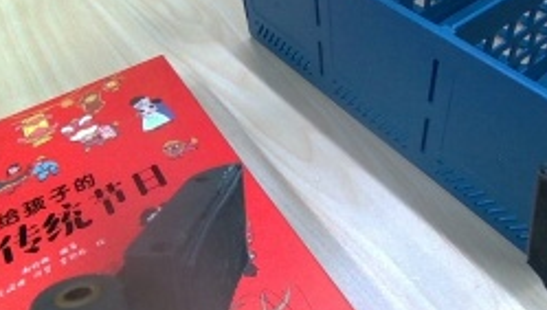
Is the distance from the camera to the point at <310, 3> greater than the distance to the point at <12, 284>? Reply YES or NO.
YES
what depth is the point at <543, 27> at
Reply in plain English.
Around 251 mm.
What's nearer the camera in this picture, the point at <453, 102> or the point at <216, 304>? Reply in plain English.
The nearer one is the point at <216, 304>.
Please report the distance between the lens and the point at <137, 185>. Reply in plain English.
It's about 233 mm away.
Estimate the camera's range to the point at <56, 102>. Reply in plain English.
Depth: 283 mm.
